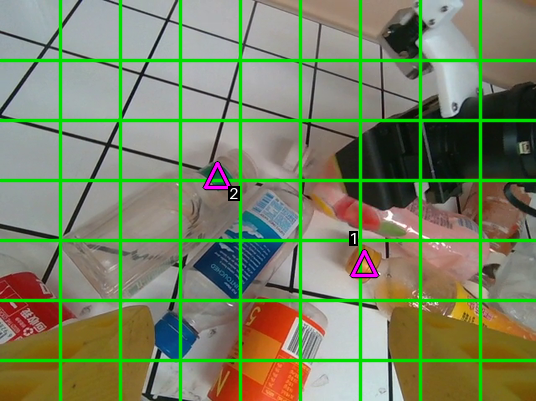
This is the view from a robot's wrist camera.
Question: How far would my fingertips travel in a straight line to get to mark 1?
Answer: 211 millimetres.

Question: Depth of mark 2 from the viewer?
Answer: 279 millimetres.

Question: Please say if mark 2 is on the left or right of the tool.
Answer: Left.

